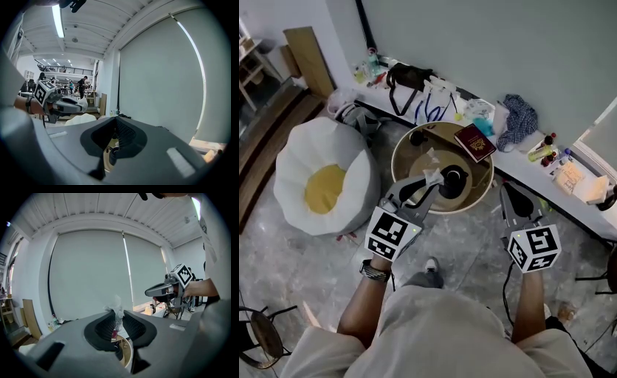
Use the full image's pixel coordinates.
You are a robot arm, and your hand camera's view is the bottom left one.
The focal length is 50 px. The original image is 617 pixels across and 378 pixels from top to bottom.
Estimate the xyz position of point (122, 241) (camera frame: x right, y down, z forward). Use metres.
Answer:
(0.155, -1.076, 1.132)

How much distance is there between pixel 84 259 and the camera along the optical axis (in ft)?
2.933

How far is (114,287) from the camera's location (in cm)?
102.2

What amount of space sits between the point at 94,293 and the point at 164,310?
1892 mm

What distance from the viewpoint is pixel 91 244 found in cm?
93.2

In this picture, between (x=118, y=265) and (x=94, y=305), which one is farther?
(x=118, y=265)

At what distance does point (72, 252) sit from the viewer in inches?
32.77

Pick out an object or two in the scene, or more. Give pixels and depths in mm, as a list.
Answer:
- tea bag (116, 308): 101 mm

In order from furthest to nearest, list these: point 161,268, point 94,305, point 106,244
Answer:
point 161,268 → point 106,244 → point 94,305

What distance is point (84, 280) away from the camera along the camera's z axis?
0.890 metres

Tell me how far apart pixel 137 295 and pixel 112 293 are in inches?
21.59

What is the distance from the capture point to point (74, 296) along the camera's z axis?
82.9cm

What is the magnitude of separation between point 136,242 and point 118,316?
179.6 cm

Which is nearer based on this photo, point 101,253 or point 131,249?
point 101,253

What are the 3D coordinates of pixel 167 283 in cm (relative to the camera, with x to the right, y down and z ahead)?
(20.1, -0.5, 17.2)

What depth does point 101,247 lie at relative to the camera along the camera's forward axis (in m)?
0.987

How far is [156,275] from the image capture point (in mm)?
1390

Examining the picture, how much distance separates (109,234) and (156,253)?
166.1cm
